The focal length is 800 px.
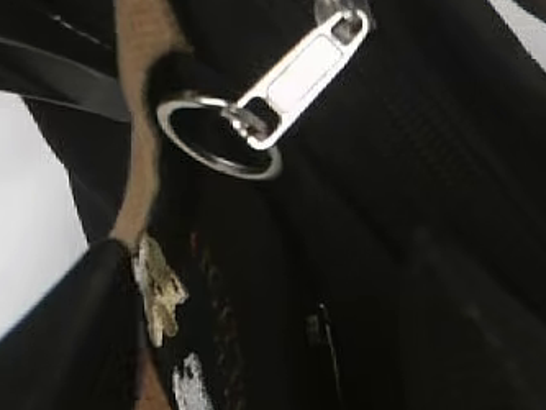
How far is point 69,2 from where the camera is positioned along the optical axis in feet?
0.60

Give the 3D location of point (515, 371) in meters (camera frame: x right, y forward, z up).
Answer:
(0.025, 0.084, -0.017)

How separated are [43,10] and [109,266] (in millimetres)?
99

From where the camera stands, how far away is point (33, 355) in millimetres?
87

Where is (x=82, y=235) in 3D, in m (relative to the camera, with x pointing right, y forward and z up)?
(-0.077, 0.327, -0.012)

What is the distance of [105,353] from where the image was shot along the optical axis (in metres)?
0.10

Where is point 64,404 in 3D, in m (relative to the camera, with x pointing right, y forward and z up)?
(-0.021, 0.084, -0.020)

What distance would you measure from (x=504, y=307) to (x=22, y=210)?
0.890ft

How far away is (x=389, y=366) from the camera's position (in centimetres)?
13.5

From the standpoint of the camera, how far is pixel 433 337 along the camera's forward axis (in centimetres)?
10.3

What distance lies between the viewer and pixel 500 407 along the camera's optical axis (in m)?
0.08

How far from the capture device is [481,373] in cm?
8.6

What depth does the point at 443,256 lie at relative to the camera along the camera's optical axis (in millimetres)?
110

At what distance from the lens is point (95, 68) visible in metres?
0.19
